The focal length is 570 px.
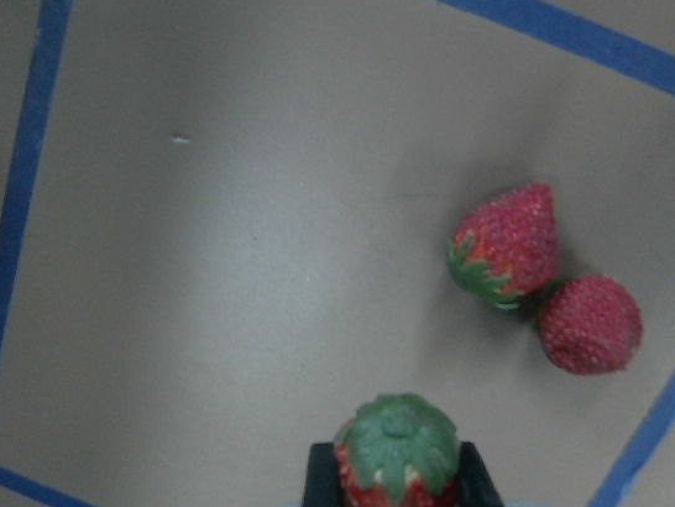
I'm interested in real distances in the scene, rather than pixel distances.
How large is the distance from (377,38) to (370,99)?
1.8 cm

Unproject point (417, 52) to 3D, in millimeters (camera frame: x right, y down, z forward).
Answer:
(24, -61, 175)

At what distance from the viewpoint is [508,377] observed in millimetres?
199

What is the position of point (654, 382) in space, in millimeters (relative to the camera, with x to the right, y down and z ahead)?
(109, 44, 193)

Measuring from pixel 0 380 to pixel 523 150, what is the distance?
0.701 feet

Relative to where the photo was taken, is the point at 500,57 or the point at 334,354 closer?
the point at 500,57

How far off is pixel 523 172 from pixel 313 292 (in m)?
0.080

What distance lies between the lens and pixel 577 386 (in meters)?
0.197

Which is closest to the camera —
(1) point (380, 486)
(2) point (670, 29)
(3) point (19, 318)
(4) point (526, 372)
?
(1) point (380, 486)

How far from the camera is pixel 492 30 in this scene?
17.1 cm

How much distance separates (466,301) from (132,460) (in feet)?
0.482

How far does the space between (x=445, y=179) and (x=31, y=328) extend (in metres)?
0.163

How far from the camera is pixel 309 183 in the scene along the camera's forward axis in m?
0.190

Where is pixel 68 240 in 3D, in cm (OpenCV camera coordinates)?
(-9.6, -0.5, 20.7)

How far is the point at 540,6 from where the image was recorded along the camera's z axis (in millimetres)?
168

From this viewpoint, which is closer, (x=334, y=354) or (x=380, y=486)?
(x=380, y=486)

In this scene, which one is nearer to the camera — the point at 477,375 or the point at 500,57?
the point at 500,57

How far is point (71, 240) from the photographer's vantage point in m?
0.207

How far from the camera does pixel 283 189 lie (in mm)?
192

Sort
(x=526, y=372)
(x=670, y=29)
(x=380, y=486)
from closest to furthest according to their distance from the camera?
1. (x=380, y=486)
2. (x=670, y=29)
3. (x=526, y=372)

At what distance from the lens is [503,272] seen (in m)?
0.162

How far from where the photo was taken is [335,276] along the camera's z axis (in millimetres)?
197
